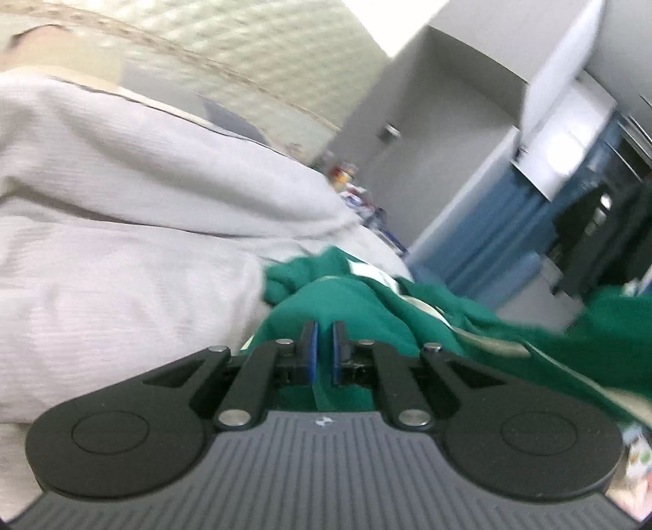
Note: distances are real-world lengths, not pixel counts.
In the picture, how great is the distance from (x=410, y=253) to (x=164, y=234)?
126.7 cm

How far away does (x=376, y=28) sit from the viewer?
0.88 meters

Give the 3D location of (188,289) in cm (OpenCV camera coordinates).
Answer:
(-14.2, 3.4, 28.6)

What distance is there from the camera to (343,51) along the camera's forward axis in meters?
0.78

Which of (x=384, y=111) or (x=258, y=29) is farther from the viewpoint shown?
(x=384, y=111)

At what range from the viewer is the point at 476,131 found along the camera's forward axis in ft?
3.97

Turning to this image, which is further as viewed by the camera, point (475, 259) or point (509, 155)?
point (475, 259)

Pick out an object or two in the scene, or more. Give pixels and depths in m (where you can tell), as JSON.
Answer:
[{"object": "green sweatshirt", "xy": [367, 310]}, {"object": "light grey quilt", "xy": [122, 253], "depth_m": 0.244}]

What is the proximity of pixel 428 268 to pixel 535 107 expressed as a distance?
137.4cm

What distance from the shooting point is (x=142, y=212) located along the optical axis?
0.30 metres

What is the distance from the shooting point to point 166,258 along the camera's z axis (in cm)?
28.7

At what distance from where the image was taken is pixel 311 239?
0.57 metres

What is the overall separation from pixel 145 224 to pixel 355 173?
1.26m

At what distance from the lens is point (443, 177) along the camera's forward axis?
4.295ft

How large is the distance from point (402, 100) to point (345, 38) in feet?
1.90

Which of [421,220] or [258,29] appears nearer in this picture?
[258,29]

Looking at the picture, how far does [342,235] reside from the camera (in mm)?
633

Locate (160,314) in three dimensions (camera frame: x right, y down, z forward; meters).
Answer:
(-0.148, 0.052, 0.235)
